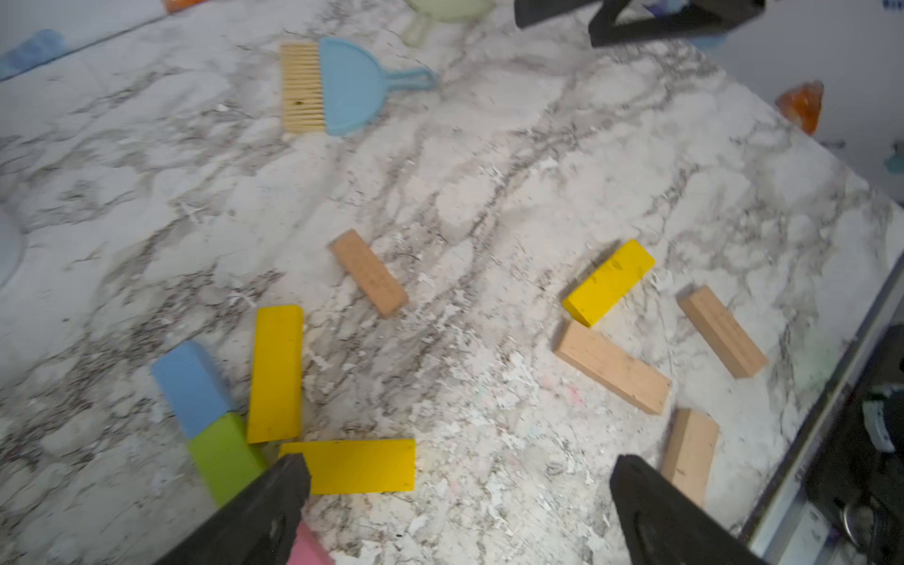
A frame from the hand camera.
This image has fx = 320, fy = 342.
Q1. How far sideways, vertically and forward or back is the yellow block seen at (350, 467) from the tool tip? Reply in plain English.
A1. Approximately 0.072 meters left, 0.111 meters down and 0.078 meters forward.

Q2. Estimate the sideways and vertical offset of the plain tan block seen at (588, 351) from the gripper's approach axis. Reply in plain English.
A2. In the end effector's frame, pointing the fingers straight at the plain tan block seen at (588, 351) calls for a shift of 0.107 meters right and 0.070 meters down.

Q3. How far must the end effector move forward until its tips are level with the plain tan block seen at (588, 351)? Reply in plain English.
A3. Approximately 0.144 meters.

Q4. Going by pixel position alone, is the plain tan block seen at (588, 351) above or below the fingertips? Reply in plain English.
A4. The plain tan block seen at (588, 351) appears above the fingertips in the picture.

